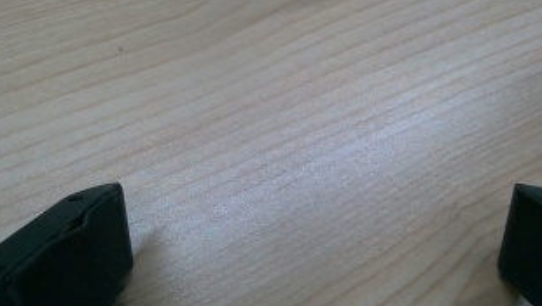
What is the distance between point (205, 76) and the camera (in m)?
0.127

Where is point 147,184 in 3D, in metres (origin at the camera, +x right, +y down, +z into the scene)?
(-0.035, 0.009, 0.108)

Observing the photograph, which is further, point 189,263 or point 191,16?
point 191,16

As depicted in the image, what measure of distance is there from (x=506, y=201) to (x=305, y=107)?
0.208 ft

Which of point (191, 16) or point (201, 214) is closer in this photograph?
point (201, 214)

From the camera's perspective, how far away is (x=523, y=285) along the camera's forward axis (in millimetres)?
78

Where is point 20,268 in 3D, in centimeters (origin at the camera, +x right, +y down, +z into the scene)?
(-3.7, 1.7, 5.5)

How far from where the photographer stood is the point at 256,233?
0.328 ft

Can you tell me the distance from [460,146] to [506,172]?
0.014 metres

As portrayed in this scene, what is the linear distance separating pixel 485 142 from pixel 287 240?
67mm

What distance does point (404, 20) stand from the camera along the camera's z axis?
0.454 feet

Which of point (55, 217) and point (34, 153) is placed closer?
point (55, 217)

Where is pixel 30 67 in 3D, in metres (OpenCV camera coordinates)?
(-0.081, -0.029, 0.130)

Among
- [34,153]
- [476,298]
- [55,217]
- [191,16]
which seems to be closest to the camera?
[55,217]

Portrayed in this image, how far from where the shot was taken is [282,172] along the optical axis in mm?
109

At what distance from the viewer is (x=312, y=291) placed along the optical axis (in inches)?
3.64

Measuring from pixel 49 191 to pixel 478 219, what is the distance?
0.390 feet

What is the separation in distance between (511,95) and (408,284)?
0.073 meters

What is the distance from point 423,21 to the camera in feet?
0.451

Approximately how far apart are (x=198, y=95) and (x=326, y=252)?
0.208 ft

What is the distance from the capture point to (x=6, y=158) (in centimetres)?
11.3

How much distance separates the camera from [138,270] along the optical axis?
96 millimetres

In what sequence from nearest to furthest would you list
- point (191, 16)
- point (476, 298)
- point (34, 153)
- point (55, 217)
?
1. point (55, 217)
2. point (476, 298)
3. point (34, 153)
4. point (191, 16)
